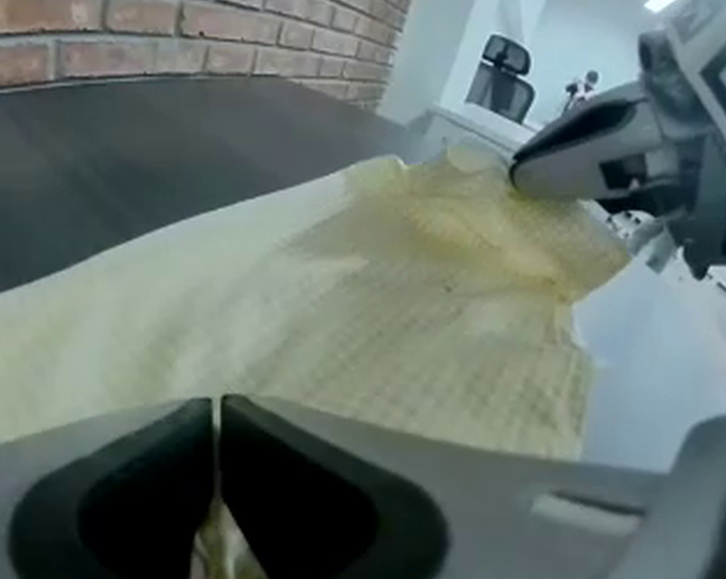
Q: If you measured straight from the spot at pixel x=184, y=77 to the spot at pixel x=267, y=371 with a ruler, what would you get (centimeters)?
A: roughly 47.9 cm
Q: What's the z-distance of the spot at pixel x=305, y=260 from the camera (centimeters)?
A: roughly 19.2 cm
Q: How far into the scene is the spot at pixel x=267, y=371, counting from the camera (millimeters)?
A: roughly 144 mm
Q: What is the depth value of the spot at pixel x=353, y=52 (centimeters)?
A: roughly 82.5 cm
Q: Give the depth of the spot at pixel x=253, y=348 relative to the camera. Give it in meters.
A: roughly 0.145 m
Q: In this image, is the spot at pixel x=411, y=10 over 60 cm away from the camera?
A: yes
